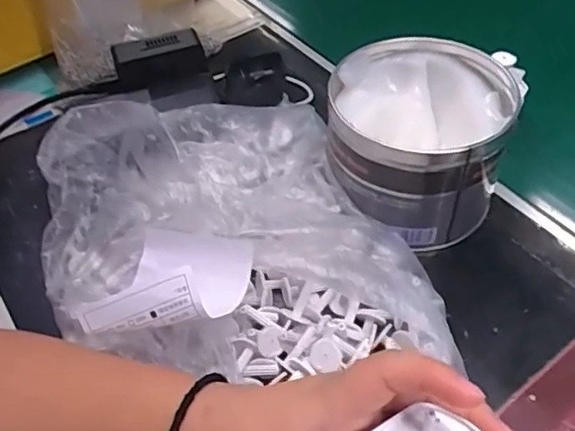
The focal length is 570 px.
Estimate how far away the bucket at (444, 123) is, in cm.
43.1
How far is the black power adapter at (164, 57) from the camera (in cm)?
50.9
